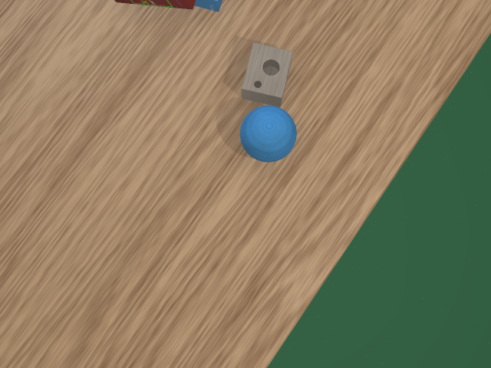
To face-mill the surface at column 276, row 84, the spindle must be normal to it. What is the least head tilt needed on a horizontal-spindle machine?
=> 90°.
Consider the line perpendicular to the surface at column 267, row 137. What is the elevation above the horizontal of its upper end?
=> 67°.
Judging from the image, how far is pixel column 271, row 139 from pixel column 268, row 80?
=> 0.086 m.
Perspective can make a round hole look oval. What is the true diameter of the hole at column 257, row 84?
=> 0.009 m.
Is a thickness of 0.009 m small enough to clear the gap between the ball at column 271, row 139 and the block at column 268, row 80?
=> Yes.
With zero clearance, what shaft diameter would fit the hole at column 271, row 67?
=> 0.021 m.
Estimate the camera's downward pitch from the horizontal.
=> 79°.
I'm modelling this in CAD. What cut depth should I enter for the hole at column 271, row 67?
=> 0.021 m.
